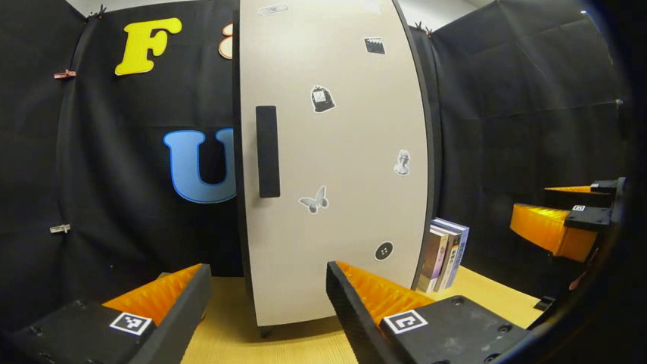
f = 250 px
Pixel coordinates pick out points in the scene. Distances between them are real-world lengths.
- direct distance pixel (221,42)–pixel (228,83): 22.7cm
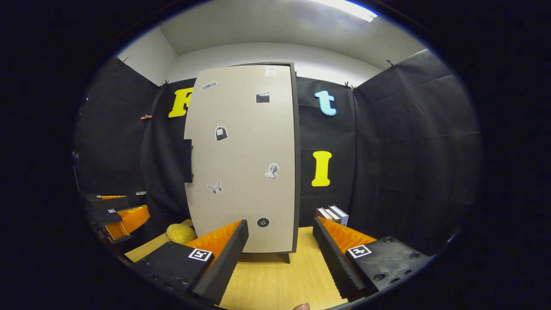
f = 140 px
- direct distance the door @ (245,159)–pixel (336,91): 117.3cm
